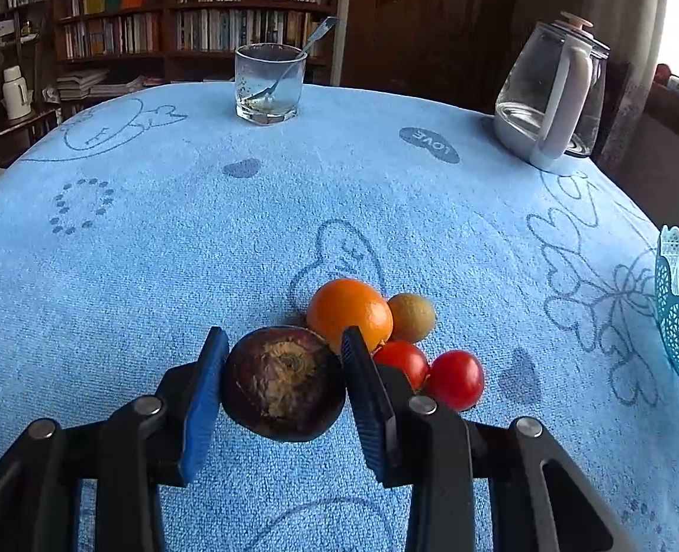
range to the dark mangosteen near (x=282, y=385) (cm)	10
the point at (x=206, y=266) depth value (cm)	20
depth reading for the point at (x=54, y=12) (cm)	115
camera-nearest of the point at (x=494, y=186) and the point at (x=180, y=430)	point at (x=180, y=430)
the point at (x=154, y=234) depth value (cm)	20
the point at (x=391, y=112) depth value (cm)	42
the point at (x=494, y=186) to the dark mangosteen near (x=282, y=385) straight line (cm)	31
depth of the point at (x=472, y=205) (cm)	29
